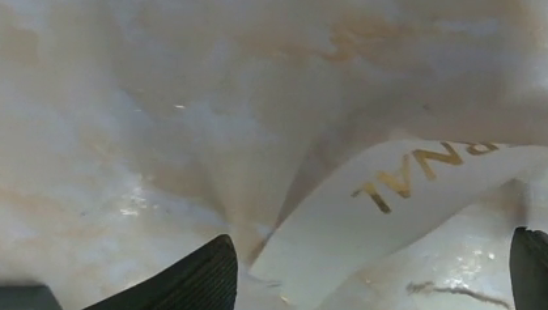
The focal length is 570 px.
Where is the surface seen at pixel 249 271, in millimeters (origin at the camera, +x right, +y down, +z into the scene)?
(-7, 34, 170)

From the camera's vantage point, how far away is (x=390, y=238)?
15.3 cm

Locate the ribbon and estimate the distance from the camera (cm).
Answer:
(393,202), 14.6 cm

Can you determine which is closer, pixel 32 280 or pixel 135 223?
pixel 135 223

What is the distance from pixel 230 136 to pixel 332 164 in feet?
0.09

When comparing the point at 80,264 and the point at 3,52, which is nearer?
the point at 3,52

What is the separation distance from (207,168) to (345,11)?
0.06 m

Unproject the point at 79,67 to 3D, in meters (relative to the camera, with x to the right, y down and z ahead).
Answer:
(-0.043, -0.020, 0.138)

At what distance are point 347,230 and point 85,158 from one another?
70 mm

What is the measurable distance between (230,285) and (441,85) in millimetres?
70

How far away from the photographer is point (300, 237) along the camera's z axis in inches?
6.23

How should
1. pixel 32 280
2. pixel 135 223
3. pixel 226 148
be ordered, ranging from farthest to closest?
1. pixel 32 280
2. pixel 135 223
3. pixel 226 148

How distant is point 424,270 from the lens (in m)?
0.16

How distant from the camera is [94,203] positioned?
0.16 metres

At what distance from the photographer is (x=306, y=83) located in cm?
13.0

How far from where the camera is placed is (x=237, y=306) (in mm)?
180

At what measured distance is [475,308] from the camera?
16.4 centimetres

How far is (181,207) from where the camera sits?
0.522 feet
